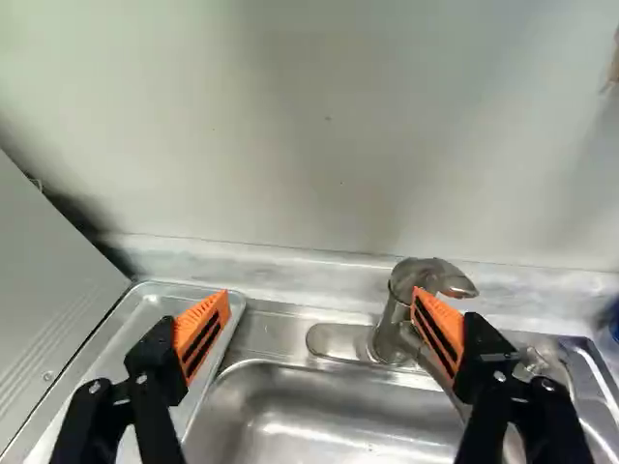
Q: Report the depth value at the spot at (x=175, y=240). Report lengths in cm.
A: Roughly 41.8 centimetres from the viewpoint.
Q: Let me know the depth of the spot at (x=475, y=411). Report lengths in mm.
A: About 89 millimetres from the camera.
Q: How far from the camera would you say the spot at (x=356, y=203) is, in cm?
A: Close to 30.5 centimetres.
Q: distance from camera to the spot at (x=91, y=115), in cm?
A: Approximately 27.1 centimetres.
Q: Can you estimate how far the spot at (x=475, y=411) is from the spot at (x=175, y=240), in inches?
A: Looks like 18.3 inches.
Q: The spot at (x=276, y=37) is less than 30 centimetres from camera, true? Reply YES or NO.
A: YES
